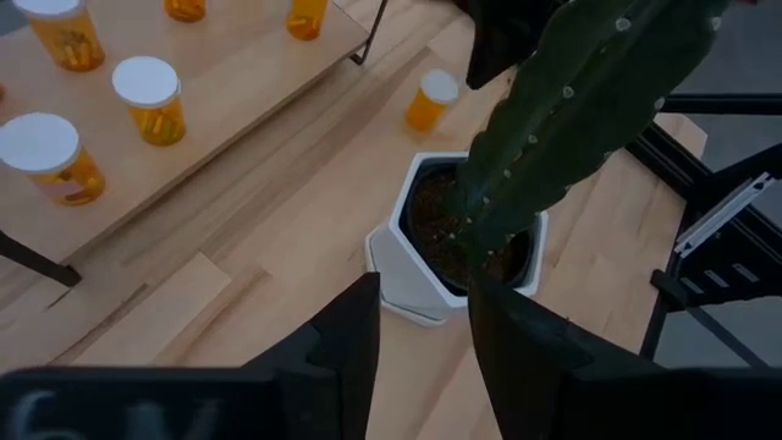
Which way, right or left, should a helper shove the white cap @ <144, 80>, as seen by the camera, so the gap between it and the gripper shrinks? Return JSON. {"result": "right"}
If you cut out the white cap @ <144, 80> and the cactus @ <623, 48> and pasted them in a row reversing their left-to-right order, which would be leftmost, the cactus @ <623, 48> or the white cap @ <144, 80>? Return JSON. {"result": "the cactus"}
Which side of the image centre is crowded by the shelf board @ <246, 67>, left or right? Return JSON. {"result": "left"}
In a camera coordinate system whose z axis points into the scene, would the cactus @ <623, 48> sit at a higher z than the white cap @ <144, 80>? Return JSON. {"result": "no"}
